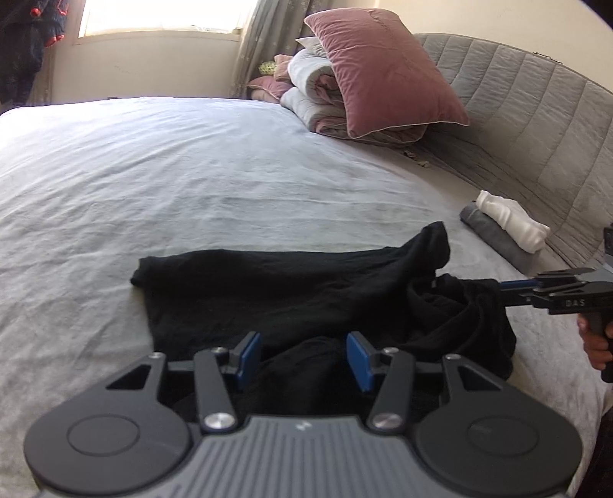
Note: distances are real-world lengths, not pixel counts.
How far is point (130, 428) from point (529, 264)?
0.649 meters

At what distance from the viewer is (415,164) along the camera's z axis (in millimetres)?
874

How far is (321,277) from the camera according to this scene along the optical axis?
0.265 m

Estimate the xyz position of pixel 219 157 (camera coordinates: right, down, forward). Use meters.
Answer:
(-0.161, -0.216, 0.505)

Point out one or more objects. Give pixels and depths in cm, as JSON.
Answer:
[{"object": "black garment", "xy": [290, 290], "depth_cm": 25.0}, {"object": "bed", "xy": [191, 172], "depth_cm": 42.0}]

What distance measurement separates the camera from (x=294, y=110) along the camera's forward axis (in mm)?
1084

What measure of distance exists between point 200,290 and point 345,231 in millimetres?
225

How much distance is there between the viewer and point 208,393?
0.071 m

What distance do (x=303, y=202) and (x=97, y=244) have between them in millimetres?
290

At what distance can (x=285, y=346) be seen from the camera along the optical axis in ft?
0.651

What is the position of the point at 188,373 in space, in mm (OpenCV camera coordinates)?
(-39, 35, 87)

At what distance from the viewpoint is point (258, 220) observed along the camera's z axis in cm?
35.1

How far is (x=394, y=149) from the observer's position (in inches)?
38.85

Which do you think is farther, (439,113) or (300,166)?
(439,113)

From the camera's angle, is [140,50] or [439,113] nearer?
[439,113]

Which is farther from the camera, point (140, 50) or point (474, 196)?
point (140, 50)

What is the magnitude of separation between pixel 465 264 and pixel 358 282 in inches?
9.87

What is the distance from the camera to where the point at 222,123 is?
74.8 centimetres
